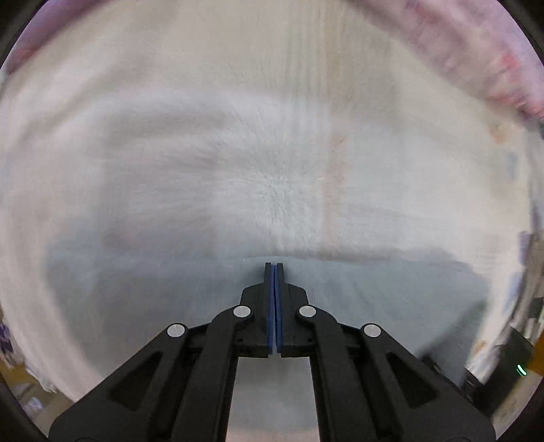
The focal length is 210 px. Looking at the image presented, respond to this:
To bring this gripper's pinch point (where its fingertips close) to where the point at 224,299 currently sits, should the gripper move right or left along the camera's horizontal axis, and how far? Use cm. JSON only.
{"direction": "left", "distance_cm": 3.5}

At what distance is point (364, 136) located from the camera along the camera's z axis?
0.132 meters

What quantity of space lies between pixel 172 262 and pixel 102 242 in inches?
3.00

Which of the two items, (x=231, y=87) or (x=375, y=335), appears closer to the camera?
(x=375, y=335)

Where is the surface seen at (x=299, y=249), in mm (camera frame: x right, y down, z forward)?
(18, 20, 145)

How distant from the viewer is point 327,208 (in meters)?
0.142

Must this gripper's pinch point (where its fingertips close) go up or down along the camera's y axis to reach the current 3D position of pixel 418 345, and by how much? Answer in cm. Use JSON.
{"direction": "down", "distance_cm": 8.0}

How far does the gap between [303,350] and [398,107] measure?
17.8 centimetres

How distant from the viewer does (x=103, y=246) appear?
0.449 ft

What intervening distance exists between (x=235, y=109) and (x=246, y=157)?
0.035 m

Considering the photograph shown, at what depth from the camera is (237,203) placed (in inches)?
5.48

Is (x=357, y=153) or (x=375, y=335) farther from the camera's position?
(x=357, y=153)

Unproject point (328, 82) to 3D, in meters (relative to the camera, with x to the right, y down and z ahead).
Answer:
(0.040, -0.101, 0.123)

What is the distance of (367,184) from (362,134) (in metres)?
0.037

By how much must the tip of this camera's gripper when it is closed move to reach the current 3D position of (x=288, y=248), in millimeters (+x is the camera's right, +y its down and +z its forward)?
(11, -16, 14)

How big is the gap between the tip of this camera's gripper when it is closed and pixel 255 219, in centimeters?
4.0

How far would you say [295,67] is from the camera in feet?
0.393

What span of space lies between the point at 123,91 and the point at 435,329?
0.365 m

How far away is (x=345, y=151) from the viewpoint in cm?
13.4

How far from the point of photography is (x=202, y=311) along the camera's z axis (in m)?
0.136

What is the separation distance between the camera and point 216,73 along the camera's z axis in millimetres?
118

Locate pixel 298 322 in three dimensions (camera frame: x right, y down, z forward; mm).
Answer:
(10, 42, 78)

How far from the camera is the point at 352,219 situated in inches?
5.67

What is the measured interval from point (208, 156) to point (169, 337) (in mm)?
113
